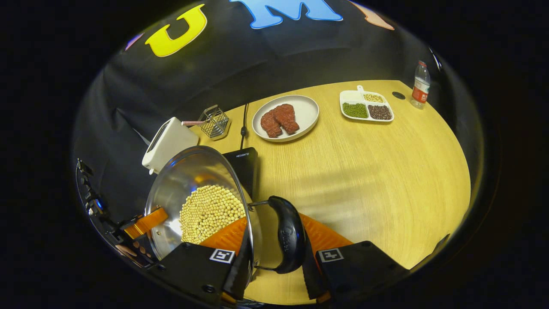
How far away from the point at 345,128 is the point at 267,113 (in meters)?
0.24

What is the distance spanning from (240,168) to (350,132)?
282 mm

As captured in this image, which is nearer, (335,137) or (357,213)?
(357,213)

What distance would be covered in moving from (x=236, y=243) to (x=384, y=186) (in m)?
0.28

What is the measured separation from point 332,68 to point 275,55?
0.22 meters

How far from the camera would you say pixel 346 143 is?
294 millimetres

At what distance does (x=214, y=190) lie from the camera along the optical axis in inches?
8.37

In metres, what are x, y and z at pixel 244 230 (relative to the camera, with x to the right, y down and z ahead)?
(-0.027, 0.071, 0.102)

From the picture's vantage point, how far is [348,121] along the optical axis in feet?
1.07

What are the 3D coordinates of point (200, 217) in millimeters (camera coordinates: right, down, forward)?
(-133, 120, 197)

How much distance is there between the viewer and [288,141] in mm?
358

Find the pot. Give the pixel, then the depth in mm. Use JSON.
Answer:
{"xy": [184, 180], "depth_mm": 218}

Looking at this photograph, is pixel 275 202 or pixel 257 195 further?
pixel 257 195

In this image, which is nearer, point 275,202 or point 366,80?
point 275,202

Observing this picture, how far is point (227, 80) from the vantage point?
43.9cm

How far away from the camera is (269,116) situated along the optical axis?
0.40 metres

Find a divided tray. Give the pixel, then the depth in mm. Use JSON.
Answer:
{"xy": [347, 96], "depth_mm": 358}

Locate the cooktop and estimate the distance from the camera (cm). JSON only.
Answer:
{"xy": [246, 165], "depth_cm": 29.0}

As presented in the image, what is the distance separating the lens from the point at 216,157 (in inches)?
6.55

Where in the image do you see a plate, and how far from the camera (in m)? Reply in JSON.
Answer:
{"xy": [306, 113], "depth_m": 0.382}

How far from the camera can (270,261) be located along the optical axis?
197 mm
